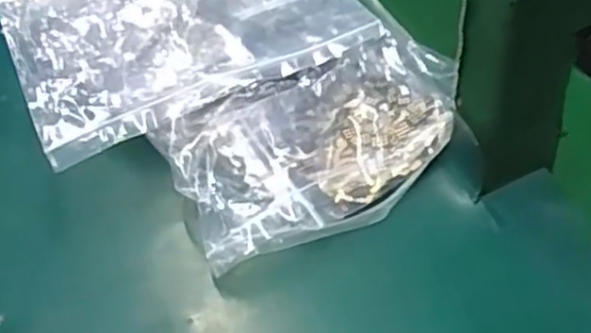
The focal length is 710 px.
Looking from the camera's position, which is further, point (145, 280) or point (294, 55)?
point (294, 55)

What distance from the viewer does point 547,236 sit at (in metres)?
0.39

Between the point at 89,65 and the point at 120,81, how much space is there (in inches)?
1.06

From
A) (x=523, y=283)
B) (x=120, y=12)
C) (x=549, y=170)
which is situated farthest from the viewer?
(x=120, y=12)

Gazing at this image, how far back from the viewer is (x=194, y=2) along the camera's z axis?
475mm

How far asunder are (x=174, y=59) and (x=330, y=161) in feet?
0.38

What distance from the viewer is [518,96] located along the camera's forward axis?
1.205 ft

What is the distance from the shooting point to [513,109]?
371 mm

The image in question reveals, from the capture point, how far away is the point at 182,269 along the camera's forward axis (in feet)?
1.30

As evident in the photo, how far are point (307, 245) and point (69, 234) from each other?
0.15m

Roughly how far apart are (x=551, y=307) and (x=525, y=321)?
1.7 cm

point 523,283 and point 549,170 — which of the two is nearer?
point 523,283

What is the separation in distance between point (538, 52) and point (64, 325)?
0.943 ft

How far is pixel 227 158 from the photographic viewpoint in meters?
0.43

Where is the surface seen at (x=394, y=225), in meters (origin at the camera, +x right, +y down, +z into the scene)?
(0.056, 0.034, 0.401)

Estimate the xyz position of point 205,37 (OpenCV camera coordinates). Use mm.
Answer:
(-59, -84, 460)

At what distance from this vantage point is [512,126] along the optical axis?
0.38 metres

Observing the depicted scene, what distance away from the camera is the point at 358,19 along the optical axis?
0.47 metres

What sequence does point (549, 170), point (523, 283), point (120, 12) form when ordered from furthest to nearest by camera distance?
point (120, 12) → point (549, 170) → point (523, 283)

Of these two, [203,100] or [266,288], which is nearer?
[266,288]

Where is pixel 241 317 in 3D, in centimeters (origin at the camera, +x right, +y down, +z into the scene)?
(-2.8, 7.9, 36.8)

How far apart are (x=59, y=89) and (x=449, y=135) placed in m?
0.24

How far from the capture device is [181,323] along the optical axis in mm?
371
